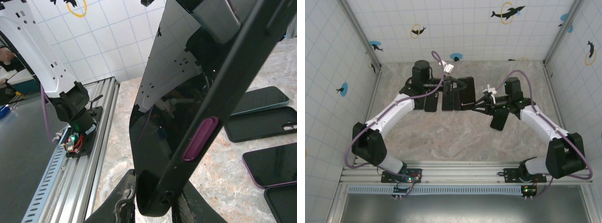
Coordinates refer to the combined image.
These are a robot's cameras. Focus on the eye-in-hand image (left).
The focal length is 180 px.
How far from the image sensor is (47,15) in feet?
2.060

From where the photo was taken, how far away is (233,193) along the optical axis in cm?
29.9

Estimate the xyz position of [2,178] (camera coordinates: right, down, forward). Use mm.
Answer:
(-398, 179, 484)

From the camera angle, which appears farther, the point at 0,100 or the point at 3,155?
the point at 0,100

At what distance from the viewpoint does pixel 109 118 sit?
56.5 centimetres

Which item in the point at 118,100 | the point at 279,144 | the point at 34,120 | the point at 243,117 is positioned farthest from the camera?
the point at 34,120

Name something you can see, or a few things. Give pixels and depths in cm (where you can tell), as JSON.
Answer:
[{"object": "glossy black phone", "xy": [162, 121]}, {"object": "purple side button", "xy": [200, 138], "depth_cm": 5.9}]

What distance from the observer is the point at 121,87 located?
0.697 m

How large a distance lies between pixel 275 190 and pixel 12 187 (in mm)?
566

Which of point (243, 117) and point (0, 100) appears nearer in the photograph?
point (243, 117)

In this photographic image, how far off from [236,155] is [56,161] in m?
0.434

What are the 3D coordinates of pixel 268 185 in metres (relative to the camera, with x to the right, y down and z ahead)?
(0.190, 0.118, 0.287)

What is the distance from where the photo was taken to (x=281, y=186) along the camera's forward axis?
282 millimetres

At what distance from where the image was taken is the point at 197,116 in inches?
2.20

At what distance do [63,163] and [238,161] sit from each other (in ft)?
1.347

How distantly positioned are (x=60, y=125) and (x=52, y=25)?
36.2 cm

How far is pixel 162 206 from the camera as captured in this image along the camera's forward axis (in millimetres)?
75

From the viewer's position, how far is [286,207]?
0.262 meters
